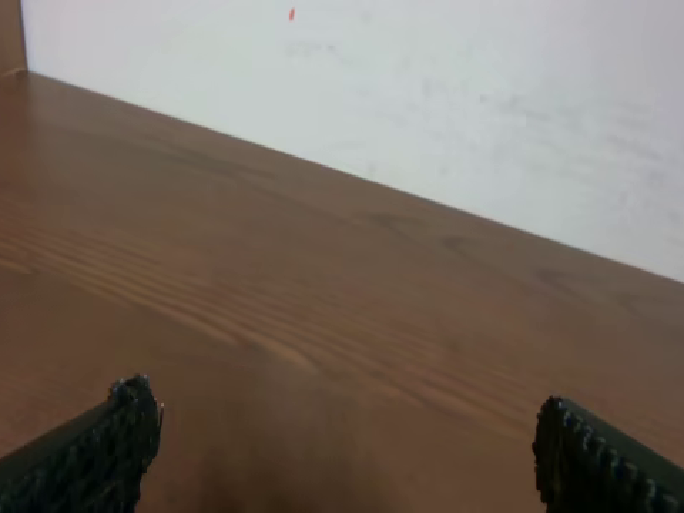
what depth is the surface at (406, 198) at around 23.5 inches
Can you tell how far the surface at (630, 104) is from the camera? around 20.2 inches
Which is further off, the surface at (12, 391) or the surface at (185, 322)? the surface at (185, 322)
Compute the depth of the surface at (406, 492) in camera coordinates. around 10.2 inches
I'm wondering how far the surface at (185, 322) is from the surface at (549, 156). around 18.1 inches
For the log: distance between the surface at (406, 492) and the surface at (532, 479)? around 3.5 inches
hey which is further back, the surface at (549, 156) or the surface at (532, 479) the surface at (549, 156)
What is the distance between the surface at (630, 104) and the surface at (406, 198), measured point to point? around 10.7 inches
